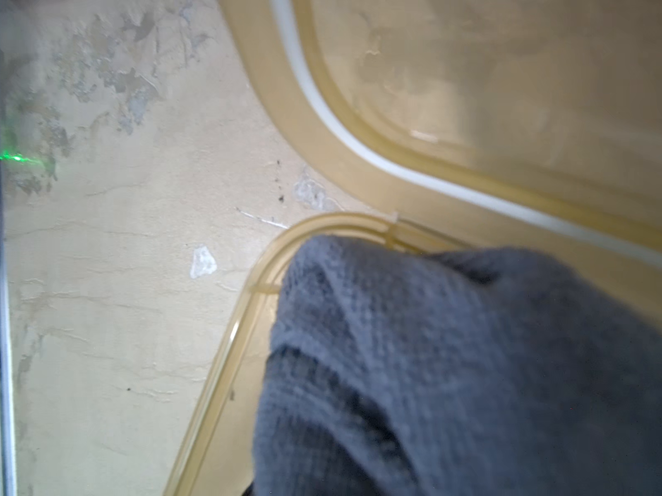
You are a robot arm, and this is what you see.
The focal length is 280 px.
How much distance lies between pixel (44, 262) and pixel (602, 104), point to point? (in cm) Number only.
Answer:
31.8
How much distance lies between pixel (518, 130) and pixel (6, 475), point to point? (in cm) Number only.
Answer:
35.7
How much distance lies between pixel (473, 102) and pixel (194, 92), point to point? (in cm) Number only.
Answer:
14.9
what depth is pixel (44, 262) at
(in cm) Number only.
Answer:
19.6
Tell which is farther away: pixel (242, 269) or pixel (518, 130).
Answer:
pixel (242, 269)
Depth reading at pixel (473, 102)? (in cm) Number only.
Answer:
11.3
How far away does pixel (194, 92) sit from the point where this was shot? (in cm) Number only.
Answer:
16.2
